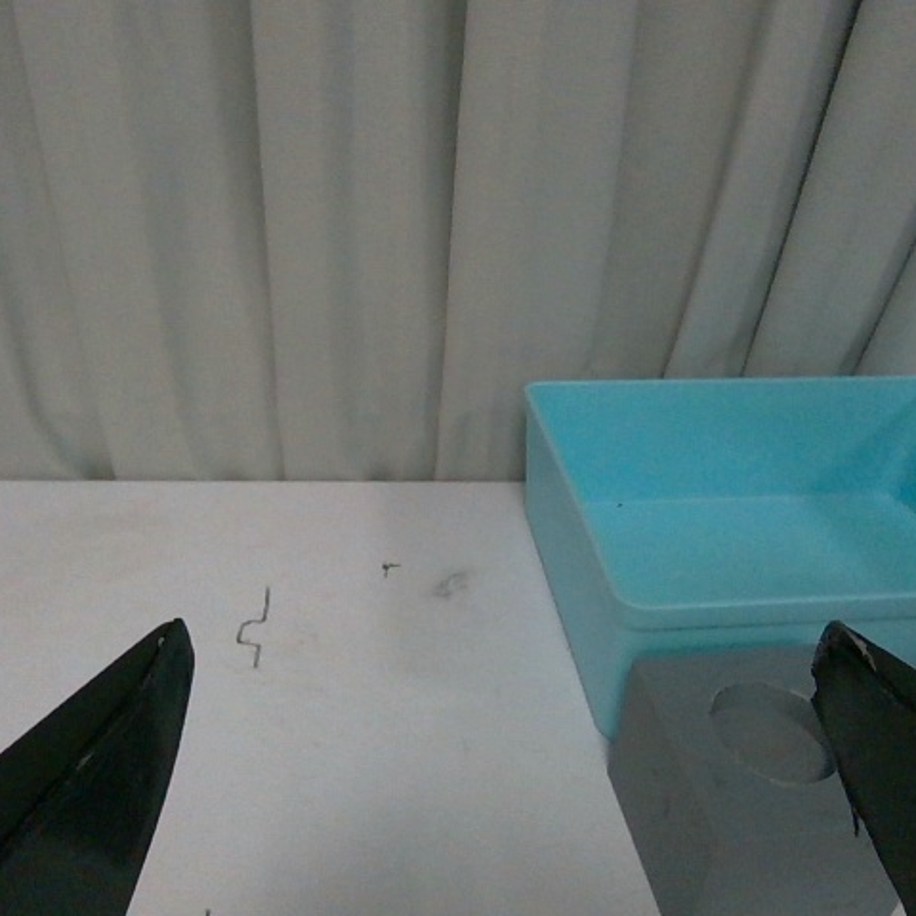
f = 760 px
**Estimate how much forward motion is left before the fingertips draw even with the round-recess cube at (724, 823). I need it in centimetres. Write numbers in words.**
Nine centimetres

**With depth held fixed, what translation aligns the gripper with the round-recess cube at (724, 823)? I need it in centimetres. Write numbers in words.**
Right ten centimetres, down eighteen centimetres

